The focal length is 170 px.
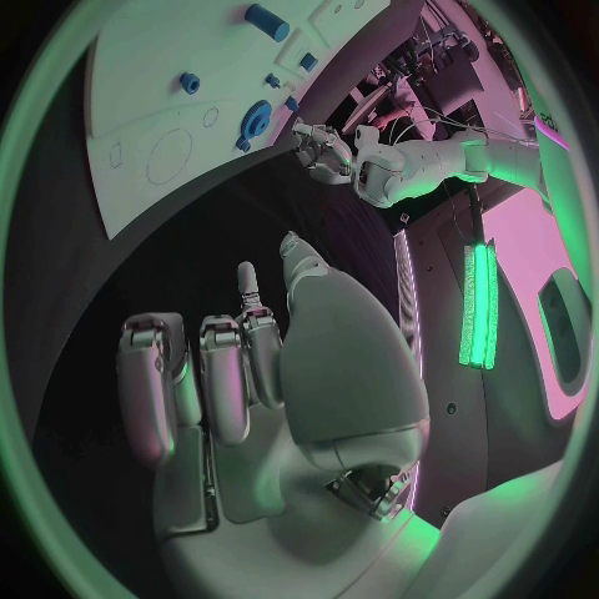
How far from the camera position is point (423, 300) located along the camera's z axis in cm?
152.5

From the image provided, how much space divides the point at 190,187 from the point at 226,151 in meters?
0.082

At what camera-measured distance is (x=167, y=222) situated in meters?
0.235

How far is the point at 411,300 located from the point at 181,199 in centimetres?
208.8

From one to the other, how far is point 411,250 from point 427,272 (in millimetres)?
505

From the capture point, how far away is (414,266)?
6.116 ft

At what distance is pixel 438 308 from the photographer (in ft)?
4.369

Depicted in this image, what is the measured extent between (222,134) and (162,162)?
0.319ft

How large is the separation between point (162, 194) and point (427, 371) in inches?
68.40

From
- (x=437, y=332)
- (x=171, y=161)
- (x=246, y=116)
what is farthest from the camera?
(x=437, y=332)

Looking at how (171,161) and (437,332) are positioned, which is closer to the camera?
(171,161)

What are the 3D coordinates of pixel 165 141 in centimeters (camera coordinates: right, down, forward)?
(-13.3, -12.9, 11.3)

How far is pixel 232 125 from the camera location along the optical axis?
0.610ft

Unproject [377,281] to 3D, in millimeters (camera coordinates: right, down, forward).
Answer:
(793, -136, 1500)

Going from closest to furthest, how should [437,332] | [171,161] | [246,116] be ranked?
[171,161] < [246,116] < [437,332]

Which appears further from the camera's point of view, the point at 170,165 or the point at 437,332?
the point at 437,332

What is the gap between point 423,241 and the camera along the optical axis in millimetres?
1951

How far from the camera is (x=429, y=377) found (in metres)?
1.086

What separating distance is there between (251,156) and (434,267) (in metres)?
2.181

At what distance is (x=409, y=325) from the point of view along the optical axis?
1507 millimetres

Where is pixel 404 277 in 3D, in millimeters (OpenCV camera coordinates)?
(1421, -222, 1897)

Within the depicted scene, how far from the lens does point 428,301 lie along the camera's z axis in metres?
1.462
